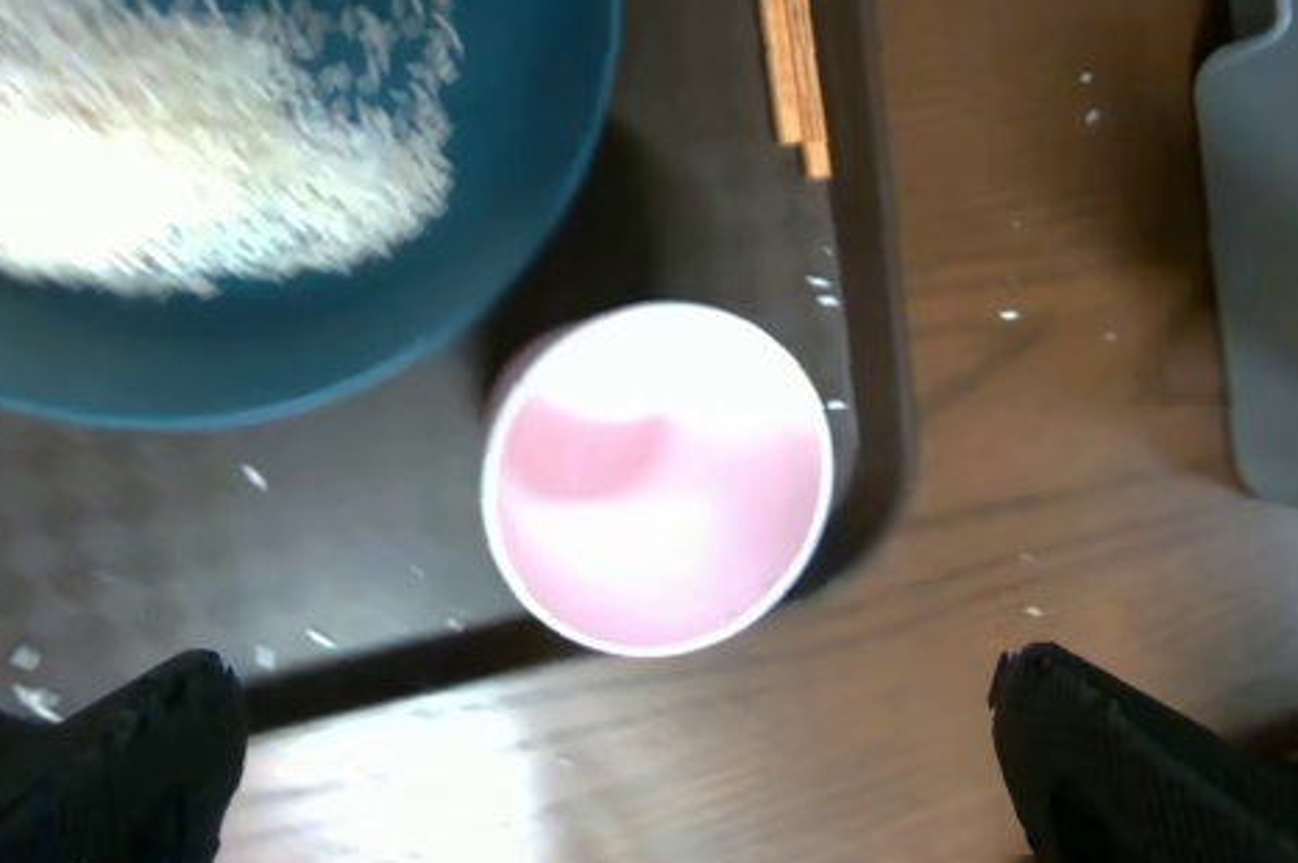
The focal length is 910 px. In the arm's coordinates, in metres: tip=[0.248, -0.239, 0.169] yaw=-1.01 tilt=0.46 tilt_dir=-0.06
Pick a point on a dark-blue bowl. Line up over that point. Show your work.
Dark-blue bowl: pixel (76, 357)
Spot straight below the gripper: (480, 503)
Gap right in the picture ≈ -0.087 m
Gap up in the picture ≈ 0.027 m
Picture right, in the arm's axes = (cos(yaw), sin(yaw)) = (cos(-1.01), sin(-1.01)) = (0.532, -0.847)
Picture up, in the arm's axes = (-sin(yaw), cos(yaw)) = (0.847, 0.532)
Move = gap right * picture right + gap up * picture up = -0.087 * (0.532, -0.847) + 0.027 * (0.847, 0.532) = (-0.023, 0.088) m
Target = tip + move = (0.248, -0.239) + (-0.023, 0.088) = (0.225, -0.151) m
Length of the move = sqrt((-0.023)^2 + 0.088^2) = 0.091 m
Lined up already (within 0.02 m)? 0.091 >= 0.02, so no
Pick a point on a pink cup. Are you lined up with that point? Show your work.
Pink cup: pixel (655, 474)
Spot straight below the gripper: (480, 503)
Gap right in the picture ≈ 0.062 m
Gap up in the picture ≈ -0.009 m (as if seen from straight overhead; perspective puts the point's pixel above the landing spot)
Picture right, in the arm's axes = (cos(yaw), sin(yaw)) = (cos(-1.01), sin(-1.01)) = (0.532, -0.847)
Picture up, in the arm's axes = (-sin(yaw), cos(yaw)) = (0.847, 0.532)
Move = gap right * picture right + gap up * picture up = 0.062 * (0.532, -0.847) + (-0.009) * (0.847, 0.532) = (0.025, -0.057) m
Target = tip + move = (0.248, -0.239) + (0.025, -0.057) = (0.273, -0.296) m
Length of the move = sqrt(0.025^2 + (-0.057)^2) = 0.062 m
Lined up (within 0.02 m)? 0.062 >= 0.02, so no
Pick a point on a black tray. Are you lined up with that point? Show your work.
Black tray: pixel (123, 555)
Spot straight below the gripper: (480, 503)
Gap right in the picture ≈ -0.085 m
Gap up in the picture ≈ -0.028 m
Picture right, in the arm's axes = (cos(yaw), sin(yaw)) = (cos(-1.01), sin(-1.01)) = (0.532, -0.847)
Picture up, in the arm's axes = (-sin(yaw), cos(yaw)) = (0.847, 0.532)
Move = gap right * picture right + gap up * picture up = -0.085 * (0.532, -0.847) + (-0.028) * (0.847, 0.532) = (-0.069, 0.057) m
Target = tip + move = (0.248, -0.239) + (-0.069, 0.057) = (0.179, -0.182) m
Length of the move = sqrt((-0.069)^2 + 0.057^2) = 0.089 m
Lined up (within 0.02 m)? 0.089 >= 0.02, so no
